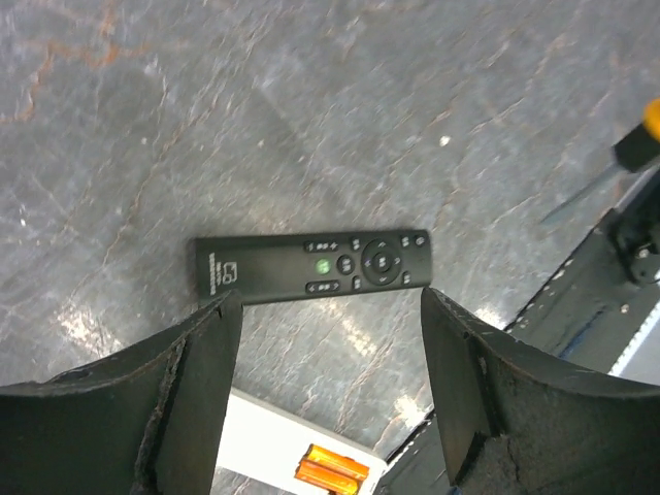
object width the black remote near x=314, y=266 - 4 cm
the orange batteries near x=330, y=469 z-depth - 24 cm
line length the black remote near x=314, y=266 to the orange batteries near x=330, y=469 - 12 cm
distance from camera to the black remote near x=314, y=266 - 24 cm
